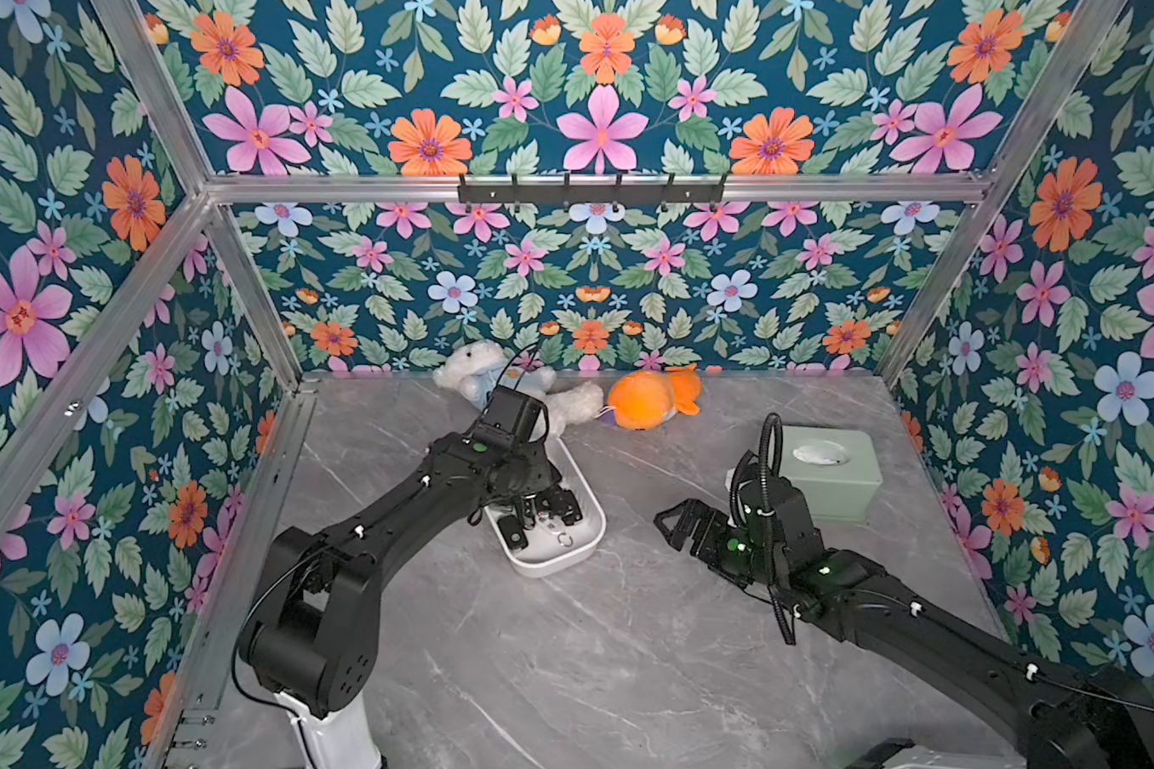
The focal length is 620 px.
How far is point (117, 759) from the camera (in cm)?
79.6
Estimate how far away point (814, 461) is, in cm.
99.4
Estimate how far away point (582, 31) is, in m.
0.793
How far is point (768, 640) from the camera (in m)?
0.892
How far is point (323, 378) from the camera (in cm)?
125.5
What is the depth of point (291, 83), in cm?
84.2
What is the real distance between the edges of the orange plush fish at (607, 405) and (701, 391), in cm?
18.3
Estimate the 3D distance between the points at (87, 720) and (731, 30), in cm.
117.1
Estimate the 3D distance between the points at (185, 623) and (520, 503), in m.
0.536
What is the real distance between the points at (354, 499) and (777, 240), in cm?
82.9
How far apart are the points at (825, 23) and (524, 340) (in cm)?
67.3
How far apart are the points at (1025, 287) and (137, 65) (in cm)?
125.3
